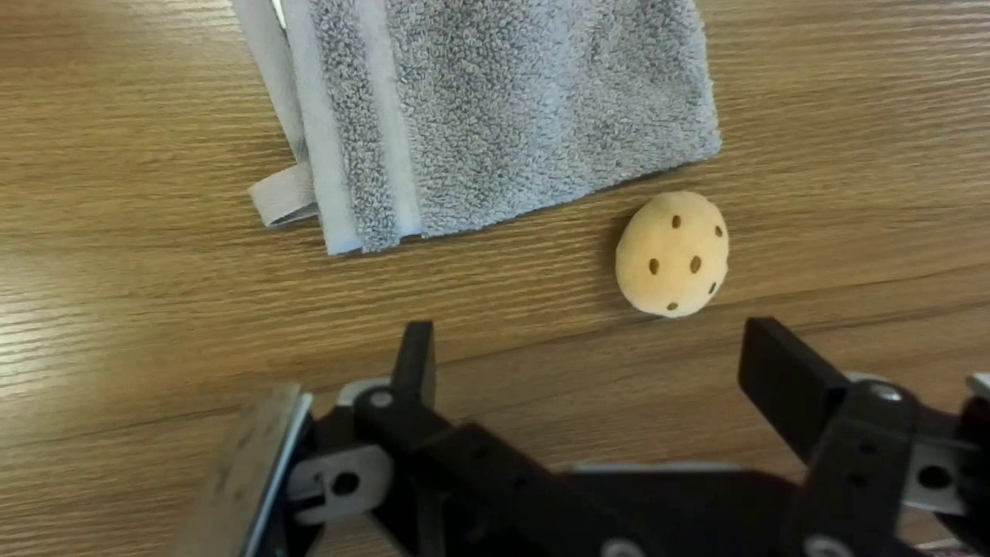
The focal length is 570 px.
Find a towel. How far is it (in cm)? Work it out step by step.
Pixel: (489, 107)
Opposite edges: (302, 126), (716, 119)
Size in pixels = √((716 - 302)² + (126 - 119)²) = 414 px
Physical size ≈ 17.1 cm
Distance from the camera = focal length × physical size / size in pixels = 570 × 17.1 / 414 = 23.5 cm
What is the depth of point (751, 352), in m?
0.156
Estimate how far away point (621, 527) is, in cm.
7.2
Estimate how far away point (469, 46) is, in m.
0.224
